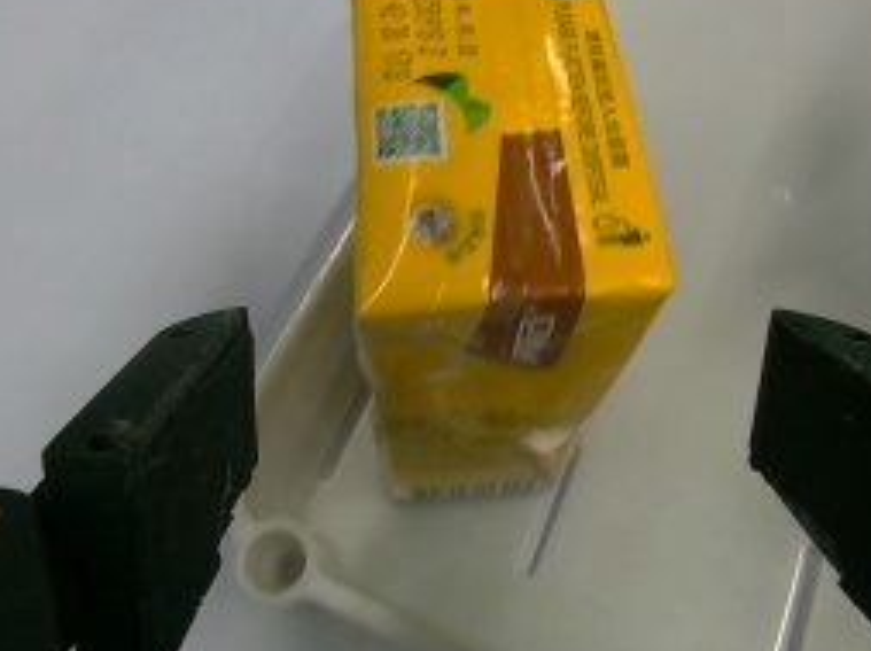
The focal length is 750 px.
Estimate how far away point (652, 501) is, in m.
0.192
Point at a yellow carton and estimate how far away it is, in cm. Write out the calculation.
Pixel: (494, 222)
Endpoints: (357, 226), (660, 221)
Apparent size = sqrt((660 - 357)^2 + (226 - 221)^2) = 303 px
True size ≈ 4.2 cm
Distance from the camera = focal length * true size / apparent size = 750 * 4.2 / 303 = 10.4 cm
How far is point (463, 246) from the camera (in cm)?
10.0
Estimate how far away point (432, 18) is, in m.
0.115
